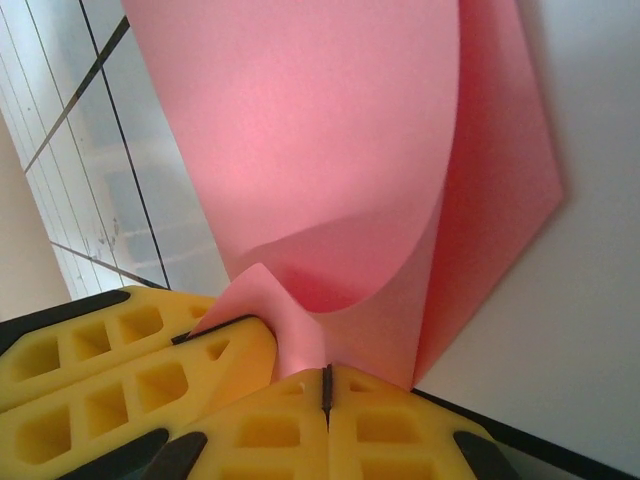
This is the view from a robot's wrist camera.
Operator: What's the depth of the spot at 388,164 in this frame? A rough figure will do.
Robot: 6 centimetres
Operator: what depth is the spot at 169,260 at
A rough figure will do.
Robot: 17 centimetres
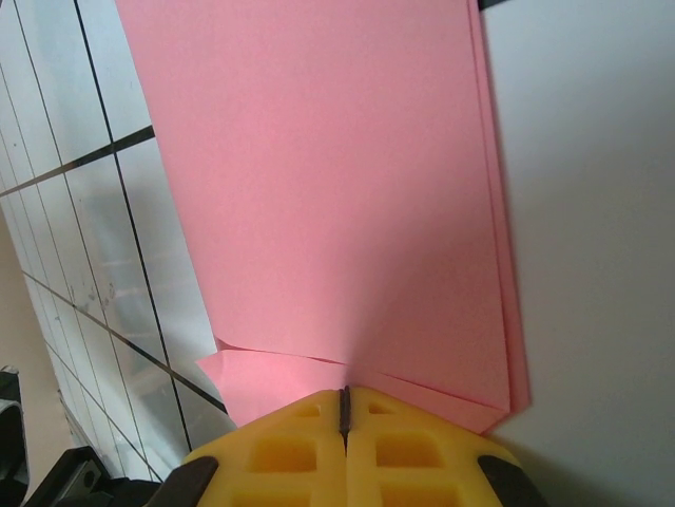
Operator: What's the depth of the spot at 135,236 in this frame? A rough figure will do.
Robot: 18 centimetres
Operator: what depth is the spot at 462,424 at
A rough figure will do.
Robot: 7 centimetres
